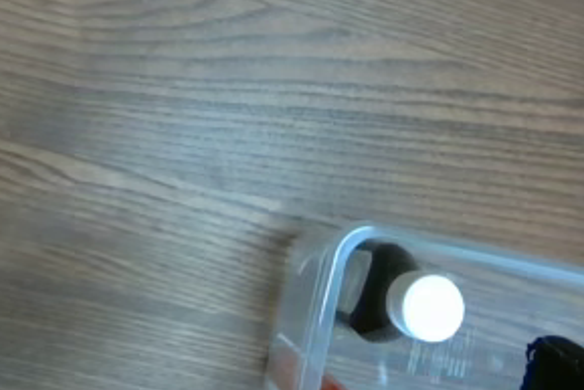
Question: Considering the gripper fingers open to 0.06 m, is the white cap seen at [427, 304] narrow enough to fit between them? Reply YES or NO.
Answer: YES

Question: Toward which side of the image, left or right, must the white cap seen at [427, 304] move to be horizontally centred?
Answer: Left

